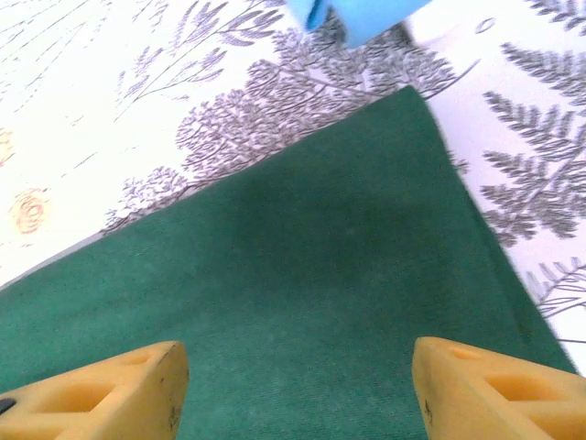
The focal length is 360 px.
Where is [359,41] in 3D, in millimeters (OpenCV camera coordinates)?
(20, -57, 114)

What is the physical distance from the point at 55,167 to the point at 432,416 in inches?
6.93

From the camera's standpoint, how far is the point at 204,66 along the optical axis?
0.148 m

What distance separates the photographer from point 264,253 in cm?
13.4

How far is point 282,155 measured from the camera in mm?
133

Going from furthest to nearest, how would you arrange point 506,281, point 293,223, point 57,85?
1. point 57,85
2. point 293,223
3. point 506,281

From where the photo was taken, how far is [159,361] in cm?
7.8

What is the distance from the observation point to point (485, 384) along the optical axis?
66 millimetres

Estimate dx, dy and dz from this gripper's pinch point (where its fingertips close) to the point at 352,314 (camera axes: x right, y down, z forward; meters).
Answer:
(0.018, -0.003, 0.028)

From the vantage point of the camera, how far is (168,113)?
0.150 metres

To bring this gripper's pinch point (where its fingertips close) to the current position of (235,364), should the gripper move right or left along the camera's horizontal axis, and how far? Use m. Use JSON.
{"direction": "left", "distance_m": 0.023}

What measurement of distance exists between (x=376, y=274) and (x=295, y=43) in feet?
0.309

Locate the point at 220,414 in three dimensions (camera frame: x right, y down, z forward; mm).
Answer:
(-28, 72, 131)

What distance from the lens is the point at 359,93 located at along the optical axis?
0.434ft

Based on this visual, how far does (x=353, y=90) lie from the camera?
0.133 m

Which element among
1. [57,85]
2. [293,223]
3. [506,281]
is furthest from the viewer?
[57,85]

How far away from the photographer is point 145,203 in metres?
0.148

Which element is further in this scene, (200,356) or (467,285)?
(200,356)

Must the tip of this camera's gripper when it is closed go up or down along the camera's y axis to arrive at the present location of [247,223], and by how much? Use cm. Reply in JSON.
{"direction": "up", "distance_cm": 3.4}

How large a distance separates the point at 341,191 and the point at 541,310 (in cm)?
7.4

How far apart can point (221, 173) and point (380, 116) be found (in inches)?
2.52

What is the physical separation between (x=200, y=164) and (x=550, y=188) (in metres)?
0.125

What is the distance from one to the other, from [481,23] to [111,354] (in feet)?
0.620

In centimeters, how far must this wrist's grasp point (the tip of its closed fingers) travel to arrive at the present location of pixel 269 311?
3.9

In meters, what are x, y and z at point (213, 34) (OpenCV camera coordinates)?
(-0.034, -0.078, 0.149)

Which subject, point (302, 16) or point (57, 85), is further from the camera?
point (57, 85)

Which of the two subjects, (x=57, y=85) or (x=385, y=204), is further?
(x=57, y=85)
